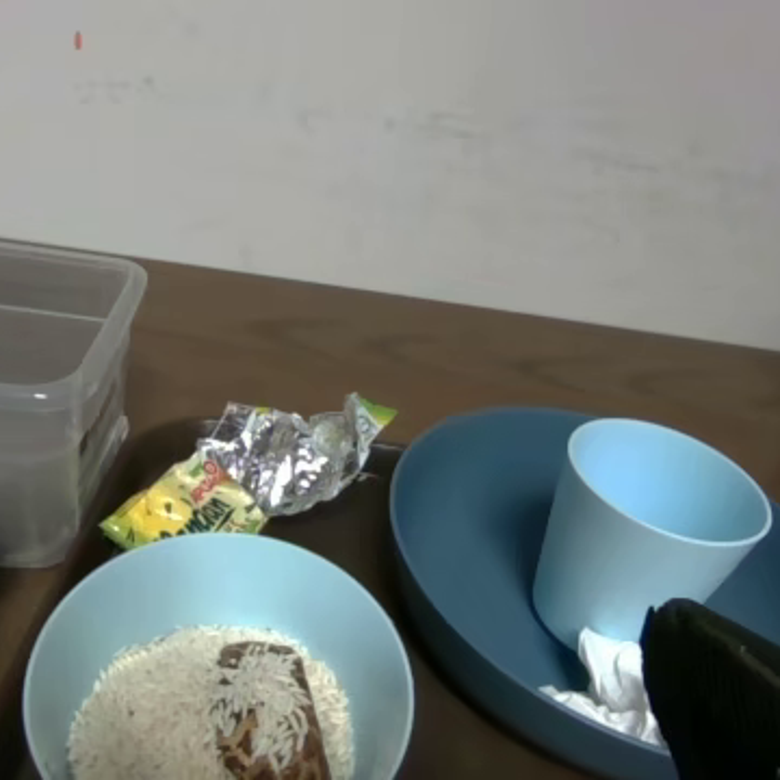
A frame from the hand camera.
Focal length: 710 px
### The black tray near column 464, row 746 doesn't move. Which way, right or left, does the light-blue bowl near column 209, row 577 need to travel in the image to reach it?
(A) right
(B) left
(A) right

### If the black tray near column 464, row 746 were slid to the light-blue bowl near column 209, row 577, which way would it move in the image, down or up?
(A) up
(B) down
(A) up

